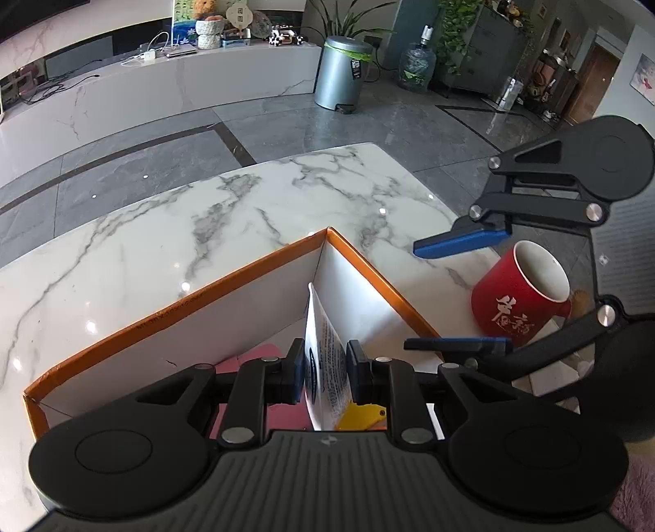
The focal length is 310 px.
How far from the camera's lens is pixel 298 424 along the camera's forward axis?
0.204 meters

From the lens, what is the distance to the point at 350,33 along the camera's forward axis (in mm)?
1385

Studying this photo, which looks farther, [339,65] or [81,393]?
[339,65]

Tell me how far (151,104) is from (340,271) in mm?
1463

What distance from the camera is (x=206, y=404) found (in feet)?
0.250

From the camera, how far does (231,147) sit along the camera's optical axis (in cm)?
111.6

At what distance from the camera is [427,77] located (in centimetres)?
195.2

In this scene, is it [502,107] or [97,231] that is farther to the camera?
[502,107]

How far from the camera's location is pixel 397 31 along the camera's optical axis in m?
1.736

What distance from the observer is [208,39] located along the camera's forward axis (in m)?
1.074

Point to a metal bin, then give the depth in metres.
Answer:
[342, 74], 1.318 metres

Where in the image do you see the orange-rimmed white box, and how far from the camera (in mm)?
[184,303], 146 mm

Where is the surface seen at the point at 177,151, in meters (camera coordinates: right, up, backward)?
(-0.603, 0.491, -1.051)

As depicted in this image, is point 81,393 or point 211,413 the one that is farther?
point 81,393

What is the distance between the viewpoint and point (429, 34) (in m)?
1.705

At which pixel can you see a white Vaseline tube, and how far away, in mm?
[326,360], 114 mm

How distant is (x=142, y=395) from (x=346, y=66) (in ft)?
5.324

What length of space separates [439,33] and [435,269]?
2.512m

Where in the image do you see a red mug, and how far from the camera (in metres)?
(520, 295), 0.249 metres

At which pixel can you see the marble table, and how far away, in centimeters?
(164,237), 30.5 centimeters

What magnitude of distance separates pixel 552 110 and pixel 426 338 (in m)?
5.038

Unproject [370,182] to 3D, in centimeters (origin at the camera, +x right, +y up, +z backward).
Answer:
(6.2, 13.5, -43.3)
